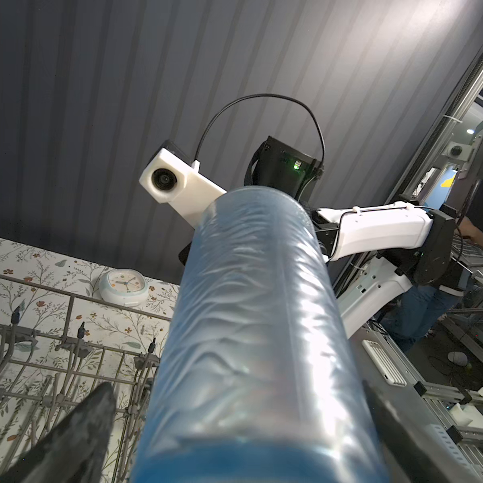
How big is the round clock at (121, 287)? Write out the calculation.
True size: about 10.2 cm
Edge pixels: (99, 287), (147, 287)
Size in the image = 147 - 99 = 48 px
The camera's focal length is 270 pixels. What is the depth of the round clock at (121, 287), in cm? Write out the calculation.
Distance = focal length * true size / size in the image = 270 * 10.2 / 48 = 57.4 cm
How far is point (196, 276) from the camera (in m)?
0.11
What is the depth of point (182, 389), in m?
0.07
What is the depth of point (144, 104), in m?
0.58
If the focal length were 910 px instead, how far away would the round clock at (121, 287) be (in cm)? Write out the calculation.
Distance = focal length * true size / size in the image = 910 * 10.2 / 48 = 193.4 cm
